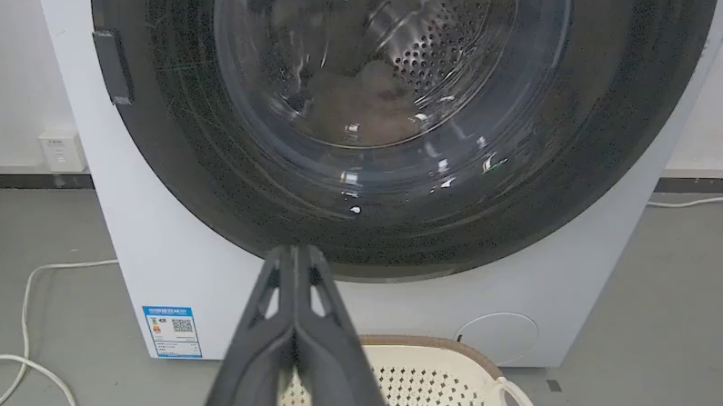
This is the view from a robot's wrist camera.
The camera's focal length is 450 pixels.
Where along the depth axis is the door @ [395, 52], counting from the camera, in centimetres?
45.1

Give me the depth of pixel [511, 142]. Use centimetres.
44.9

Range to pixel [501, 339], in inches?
25.0

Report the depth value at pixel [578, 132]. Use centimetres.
42.4

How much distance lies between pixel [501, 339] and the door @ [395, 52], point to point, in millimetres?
416

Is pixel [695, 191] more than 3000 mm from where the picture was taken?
No.

